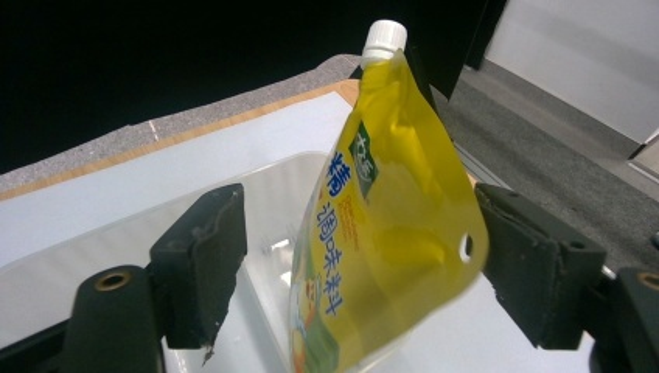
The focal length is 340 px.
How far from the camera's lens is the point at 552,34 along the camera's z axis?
133.9 centimetres

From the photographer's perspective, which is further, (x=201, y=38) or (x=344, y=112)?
(x=201, y=38)

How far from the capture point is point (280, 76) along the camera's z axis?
1427 mm

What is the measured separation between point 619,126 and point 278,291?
5.145 feet

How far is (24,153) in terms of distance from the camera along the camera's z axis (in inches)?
42.05

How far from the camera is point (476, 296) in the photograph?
283mm

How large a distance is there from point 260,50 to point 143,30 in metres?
0.404

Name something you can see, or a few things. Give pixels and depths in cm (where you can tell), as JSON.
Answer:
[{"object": "yellow spouted pouch", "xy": [381, 233], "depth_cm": 11.5}, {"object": "clear plastic container", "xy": [257, 202]}]

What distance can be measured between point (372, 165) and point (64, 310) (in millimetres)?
243

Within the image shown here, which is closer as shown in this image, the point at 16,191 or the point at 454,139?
the point at 16,191

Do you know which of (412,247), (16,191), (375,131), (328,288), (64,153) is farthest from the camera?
(64,153)

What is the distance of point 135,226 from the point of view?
22.6cm

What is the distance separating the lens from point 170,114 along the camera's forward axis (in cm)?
126.3

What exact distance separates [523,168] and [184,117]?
1.319 metres

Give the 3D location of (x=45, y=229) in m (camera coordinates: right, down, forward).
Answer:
(-0.274, 0.042, 0.324)

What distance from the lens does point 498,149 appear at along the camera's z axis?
1.331m

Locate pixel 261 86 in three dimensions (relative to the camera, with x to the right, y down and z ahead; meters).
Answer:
(-0.279, -0.416, 1.407)

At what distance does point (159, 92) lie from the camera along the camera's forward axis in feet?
3.843
